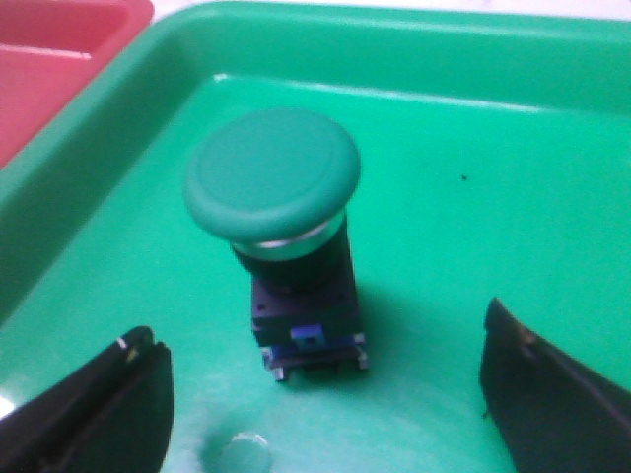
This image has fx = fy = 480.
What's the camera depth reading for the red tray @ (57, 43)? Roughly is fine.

0.31 meters

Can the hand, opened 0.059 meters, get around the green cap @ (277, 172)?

yes

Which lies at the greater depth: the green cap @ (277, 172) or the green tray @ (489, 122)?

the green tray

